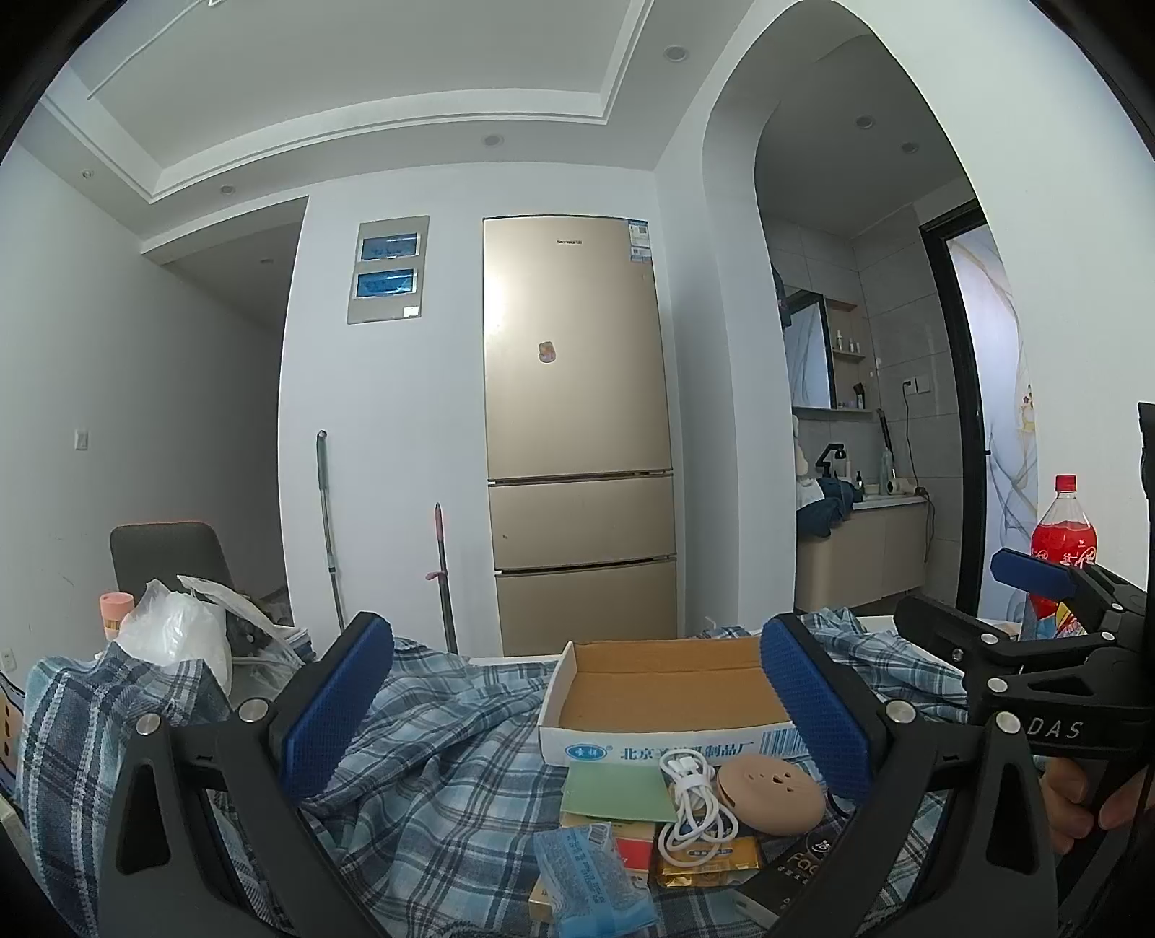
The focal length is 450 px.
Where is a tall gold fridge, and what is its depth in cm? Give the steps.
Location: (575, 376)
Endpoints: (487, 437), (668, 427)
Apparent span = sqrt((668 - 487)^2 + (437 - 427)^2) = 181 px
Physical span ≈ 51.8 cm
Depth = focal length * physical span / apparent span = 450 * 51.8 / 181 = 128.8 cm
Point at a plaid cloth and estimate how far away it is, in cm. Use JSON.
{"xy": [434, 802], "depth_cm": 24.4}
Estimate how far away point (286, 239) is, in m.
1.886
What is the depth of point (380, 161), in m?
1.510
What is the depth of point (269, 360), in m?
3.036
